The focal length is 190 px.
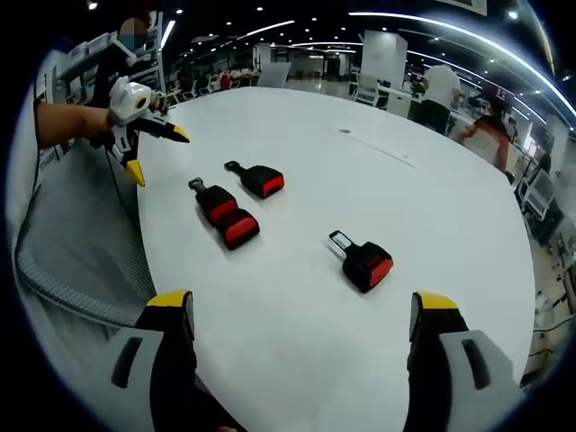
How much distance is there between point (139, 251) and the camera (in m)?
0.233

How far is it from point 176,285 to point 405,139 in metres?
0.873

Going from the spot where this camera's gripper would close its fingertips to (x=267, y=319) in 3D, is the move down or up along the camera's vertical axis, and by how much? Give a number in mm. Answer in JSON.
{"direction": "down", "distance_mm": 49}

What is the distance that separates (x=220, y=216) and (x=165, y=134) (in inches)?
8.75

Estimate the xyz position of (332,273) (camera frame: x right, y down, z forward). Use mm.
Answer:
(50, 72, 228)

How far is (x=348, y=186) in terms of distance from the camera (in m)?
0.372

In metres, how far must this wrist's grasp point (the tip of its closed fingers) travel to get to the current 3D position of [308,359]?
0.085

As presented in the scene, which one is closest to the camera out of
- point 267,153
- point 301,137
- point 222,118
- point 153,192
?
point 153,192

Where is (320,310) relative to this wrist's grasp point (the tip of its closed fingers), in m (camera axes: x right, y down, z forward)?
(0.027, 0.044, 0.065)

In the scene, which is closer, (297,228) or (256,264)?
(256,264)

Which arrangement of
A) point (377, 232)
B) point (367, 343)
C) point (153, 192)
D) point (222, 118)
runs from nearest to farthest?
point (367, 343) < point (377, 232) < point (153, 192) < point (222, 118)

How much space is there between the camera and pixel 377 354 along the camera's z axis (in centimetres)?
14.8

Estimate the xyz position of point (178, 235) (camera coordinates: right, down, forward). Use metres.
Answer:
(-0.179, 0.031, 0.261)

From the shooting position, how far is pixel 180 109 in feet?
3.265

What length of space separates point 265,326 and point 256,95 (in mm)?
1187

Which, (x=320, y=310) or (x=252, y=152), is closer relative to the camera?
(x=320, y=310)

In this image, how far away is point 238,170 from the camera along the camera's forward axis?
39.0 cm

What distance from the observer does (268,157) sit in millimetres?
457

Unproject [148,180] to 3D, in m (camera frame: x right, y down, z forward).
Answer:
(-0.369, -0.090, 0.380)

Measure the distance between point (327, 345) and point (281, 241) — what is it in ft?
0.493

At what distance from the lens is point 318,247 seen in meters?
0.258

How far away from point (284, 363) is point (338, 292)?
0.336 feet

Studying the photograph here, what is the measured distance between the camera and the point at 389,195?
0.356 meters

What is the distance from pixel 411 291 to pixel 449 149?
93.1 cm

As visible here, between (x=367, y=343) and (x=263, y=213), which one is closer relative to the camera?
(x=367, y=343)

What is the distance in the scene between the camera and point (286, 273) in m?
0.227

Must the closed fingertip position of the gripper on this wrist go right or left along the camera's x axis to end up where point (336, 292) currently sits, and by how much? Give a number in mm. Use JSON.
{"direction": "right", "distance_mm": 48}
